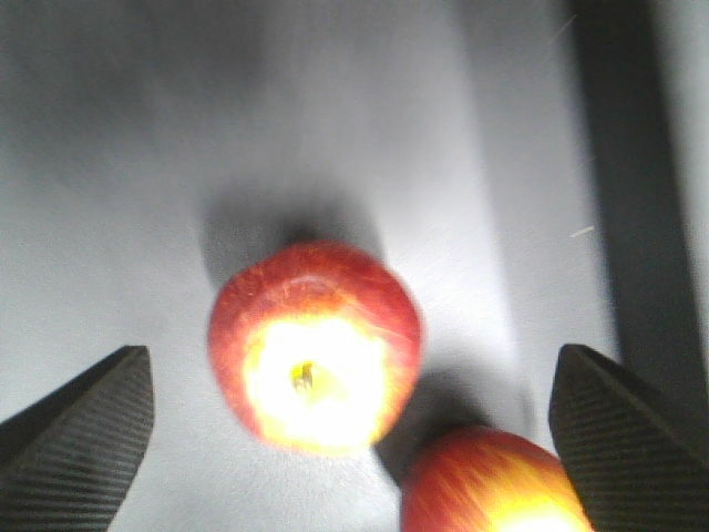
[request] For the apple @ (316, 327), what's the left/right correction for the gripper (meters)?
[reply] Left by 0.010 meters.
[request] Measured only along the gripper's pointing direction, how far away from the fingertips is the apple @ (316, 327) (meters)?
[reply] Roughly 0.035 meters.
